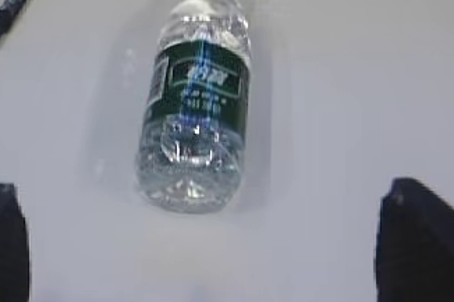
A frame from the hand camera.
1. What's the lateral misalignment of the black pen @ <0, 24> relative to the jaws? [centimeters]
Left by 13 cm.
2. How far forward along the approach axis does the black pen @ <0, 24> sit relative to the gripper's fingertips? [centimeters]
35 cm.
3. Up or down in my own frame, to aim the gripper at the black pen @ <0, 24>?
Down.
